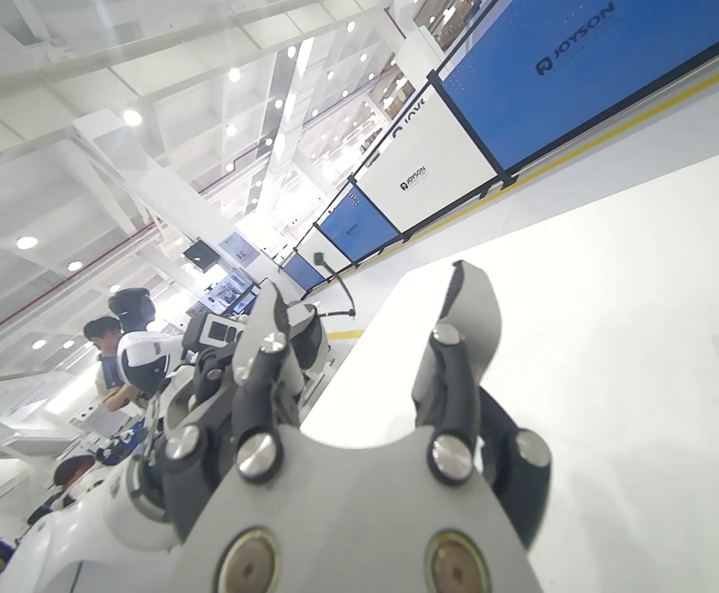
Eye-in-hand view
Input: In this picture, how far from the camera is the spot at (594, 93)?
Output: I'd estimate 161.5 centimeters.
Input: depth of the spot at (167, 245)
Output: The depth is 675.5 centimeters.
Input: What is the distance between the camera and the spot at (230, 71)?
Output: Roughly 561.3 centimeters from the viewpoint.
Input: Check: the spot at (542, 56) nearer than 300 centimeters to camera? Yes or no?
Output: Yes
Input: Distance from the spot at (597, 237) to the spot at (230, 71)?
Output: Estimated: 784.2 centimeters.
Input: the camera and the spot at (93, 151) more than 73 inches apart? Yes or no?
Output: Yes
